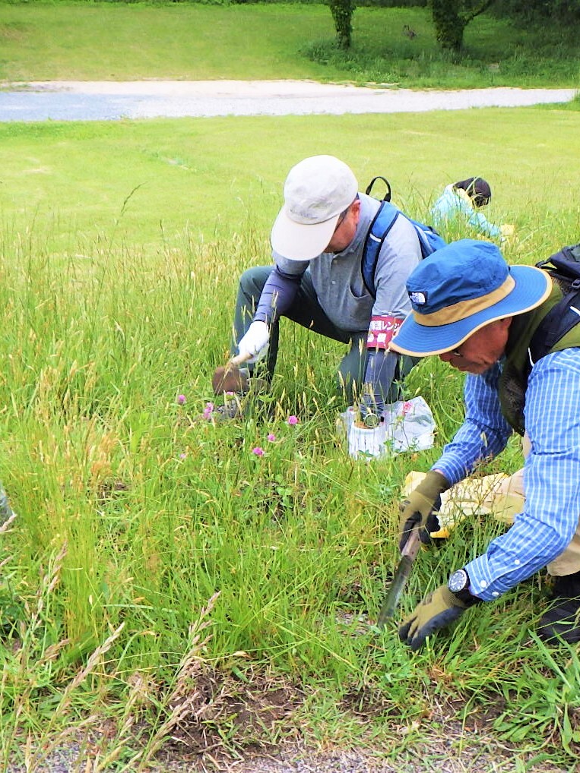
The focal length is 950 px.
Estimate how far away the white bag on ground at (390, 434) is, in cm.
351.4
